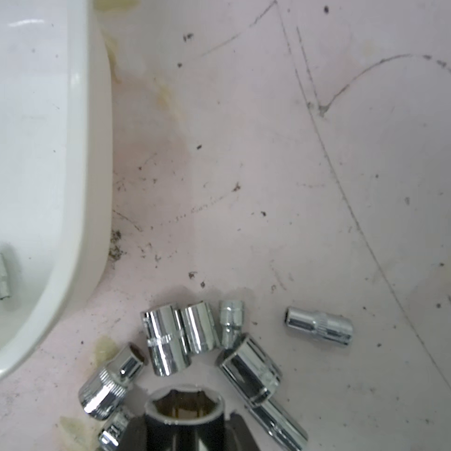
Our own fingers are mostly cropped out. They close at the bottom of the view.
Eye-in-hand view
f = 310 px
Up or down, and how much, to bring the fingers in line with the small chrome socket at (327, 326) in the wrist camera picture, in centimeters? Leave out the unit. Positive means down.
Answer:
-0.5
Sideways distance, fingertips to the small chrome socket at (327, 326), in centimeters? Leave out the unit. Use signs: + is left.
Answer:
-5.9
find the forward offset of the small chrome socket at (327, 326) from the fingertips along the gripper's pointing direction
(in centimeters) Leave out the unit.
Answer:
4.1
